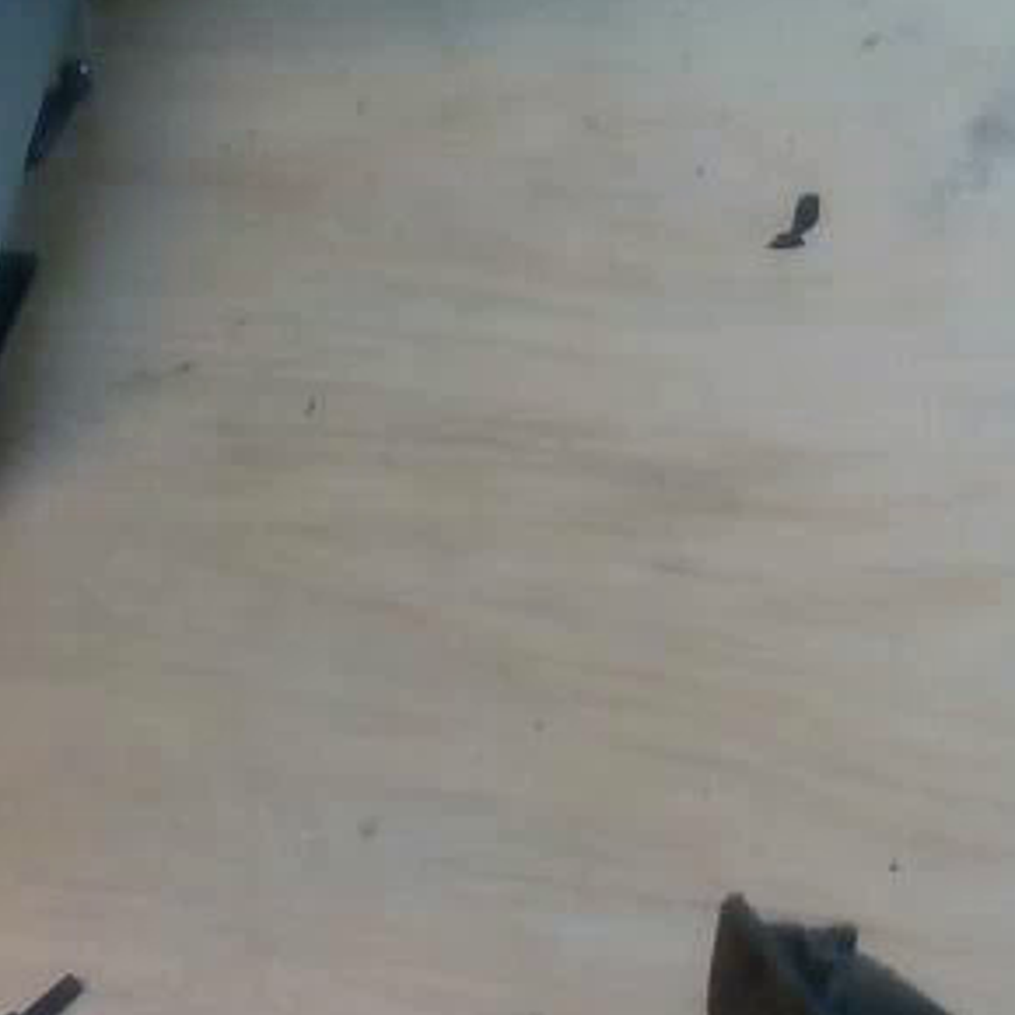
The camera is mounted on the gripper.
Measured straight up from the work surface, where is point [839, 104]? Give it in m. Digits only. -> 0.000
